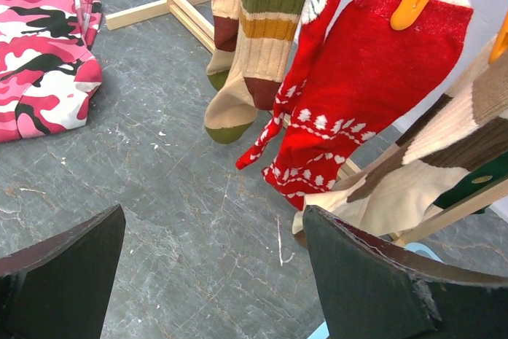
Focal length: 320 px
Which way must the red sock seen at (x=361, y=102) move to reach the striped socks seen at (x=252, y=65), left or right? left
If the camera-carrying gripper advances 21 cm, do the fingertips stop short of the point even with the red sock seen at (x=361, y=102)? no
